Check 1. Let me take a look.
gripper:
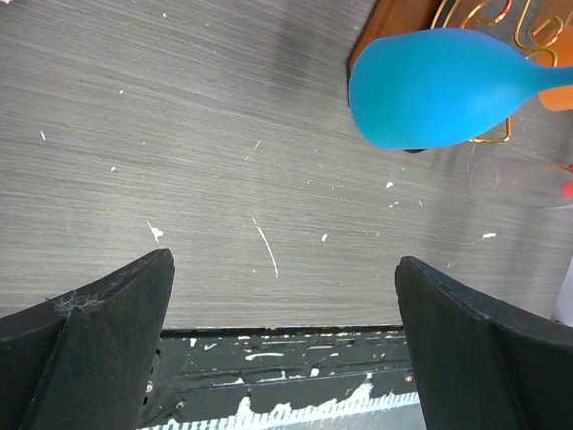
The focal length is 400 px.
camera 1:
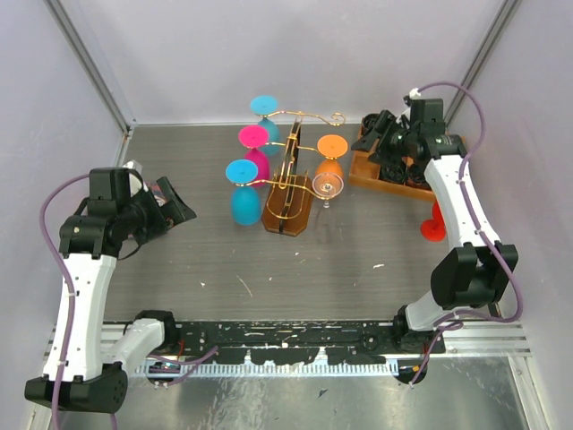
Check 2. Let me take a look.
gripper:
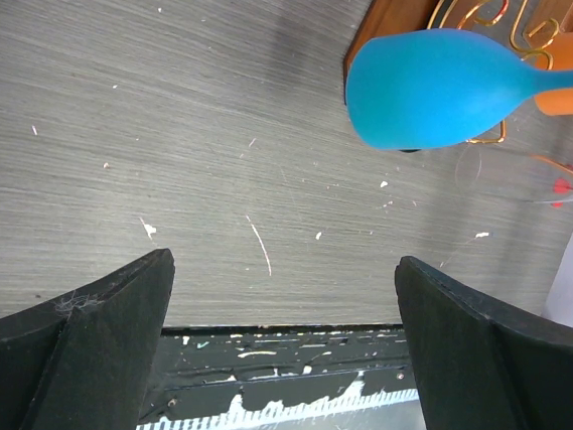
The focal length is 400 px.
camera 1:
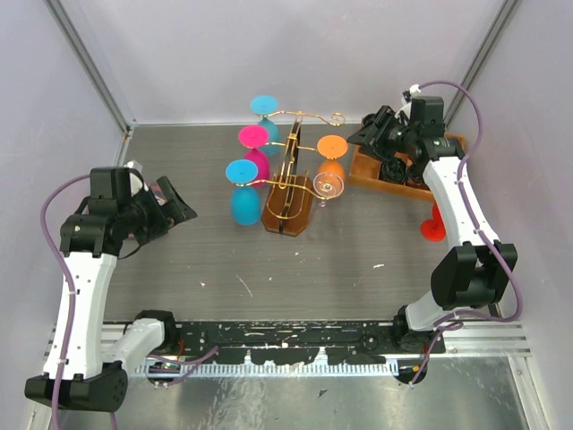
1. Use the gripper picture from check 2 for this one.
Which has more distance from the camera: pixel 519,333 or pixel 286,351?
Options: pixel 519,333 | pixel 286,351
pixel 286,351
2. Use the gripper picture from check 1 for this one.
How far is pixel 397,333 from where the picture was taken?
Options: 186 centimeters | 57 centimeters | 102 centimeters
57 centimeters
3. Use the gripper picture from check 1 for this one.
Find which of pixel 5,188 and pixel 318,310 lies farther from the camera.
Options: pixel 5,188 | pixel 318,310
pixel 318,310
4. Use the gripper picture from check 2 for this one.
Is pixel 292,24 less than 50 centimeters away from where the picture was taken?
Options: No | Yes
Yes
